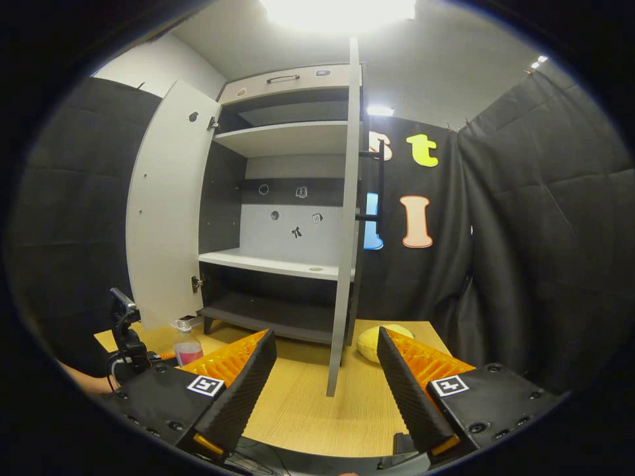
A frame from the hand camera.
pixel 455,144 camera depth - 41 inches
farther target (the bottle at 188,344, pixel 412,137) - pixel 412,137
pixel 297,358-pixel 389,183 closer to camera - pixel 297,358
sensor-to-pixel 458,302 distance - 38 inches
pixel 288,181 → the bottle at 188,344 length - 29 inches
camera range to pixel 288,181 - 33 inches
